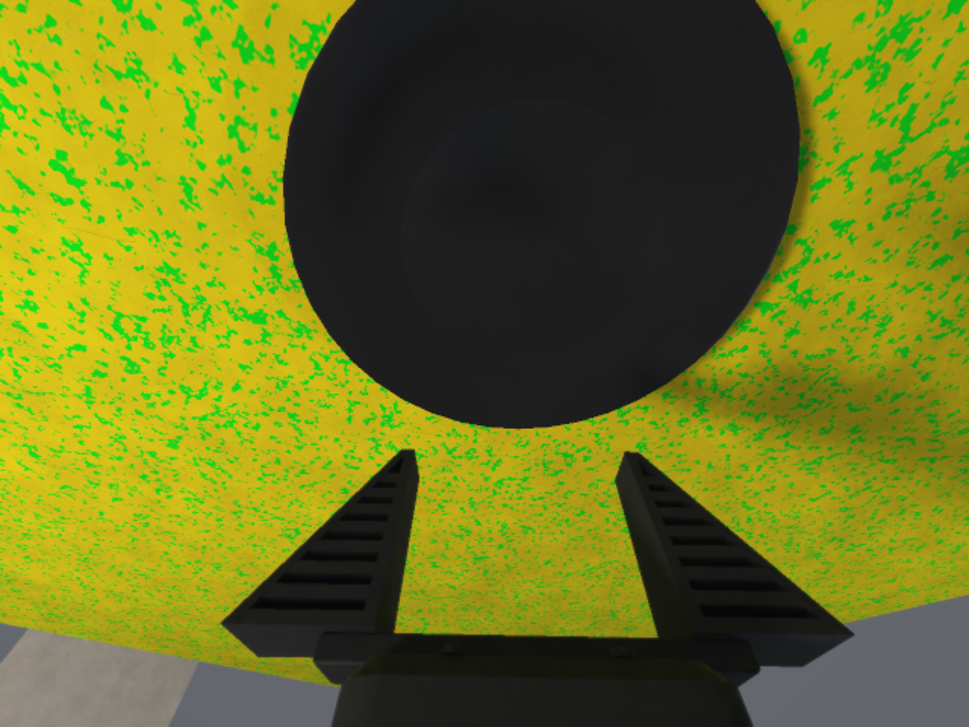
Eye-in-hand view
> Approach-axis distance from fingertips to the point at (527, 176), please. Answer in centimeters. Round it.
13 centimeters
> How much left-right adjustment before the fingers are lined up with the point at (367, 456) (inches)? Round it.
left 5 inches
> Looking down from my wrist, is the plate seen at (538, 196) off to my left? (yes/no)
no
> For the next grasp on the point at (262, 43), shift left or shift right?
left
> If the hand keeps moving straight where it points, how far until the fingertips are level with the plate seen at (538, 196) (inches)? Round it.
5 inches
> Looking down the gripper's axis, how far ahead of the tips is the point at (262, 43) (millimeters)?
129 millimeters
